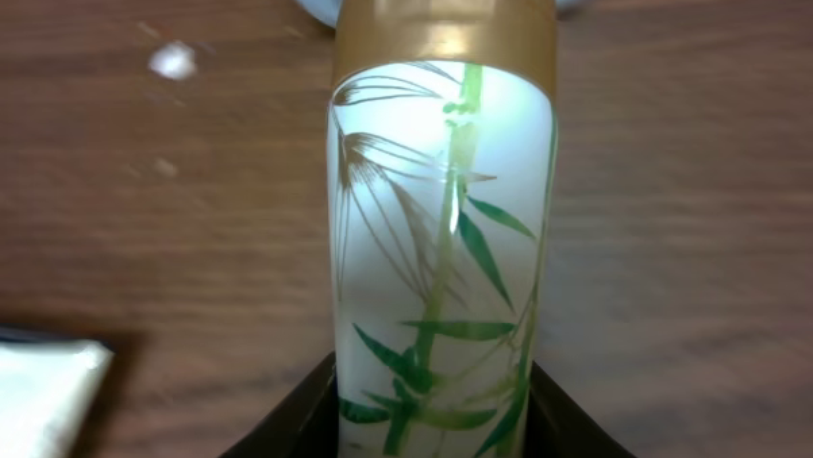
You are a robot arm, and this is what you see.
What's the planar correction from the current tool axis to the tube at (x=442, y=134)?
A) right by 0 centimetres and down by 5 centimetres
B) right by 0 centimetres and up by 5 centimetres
B)
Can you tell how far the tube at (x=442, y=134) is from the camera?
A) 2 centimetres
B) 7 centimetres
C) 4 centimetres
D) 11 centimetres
B)
